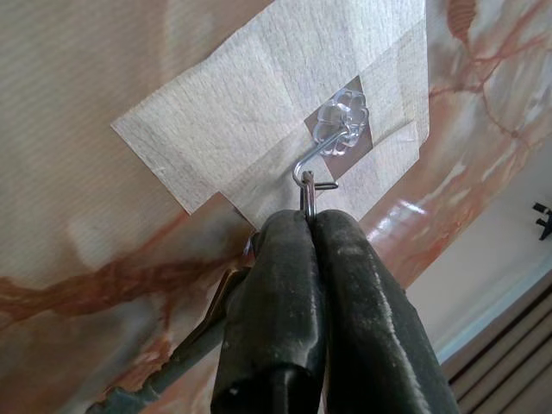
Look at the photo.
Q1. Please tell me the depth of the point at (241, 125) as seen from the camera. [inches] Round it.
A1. 4 inches

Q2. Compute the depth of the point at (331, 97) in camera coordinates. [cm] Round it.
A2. 11 centimetres

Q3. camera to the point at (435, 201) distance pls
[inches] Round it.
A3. 9 inches

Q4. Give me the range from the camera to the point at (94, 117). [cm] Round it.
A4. 7 centimetres

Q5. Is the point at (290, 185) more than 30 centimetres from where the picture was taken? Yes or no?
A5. no

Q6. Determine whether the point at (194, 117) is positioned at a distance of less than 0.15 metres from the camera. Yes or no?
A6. yes

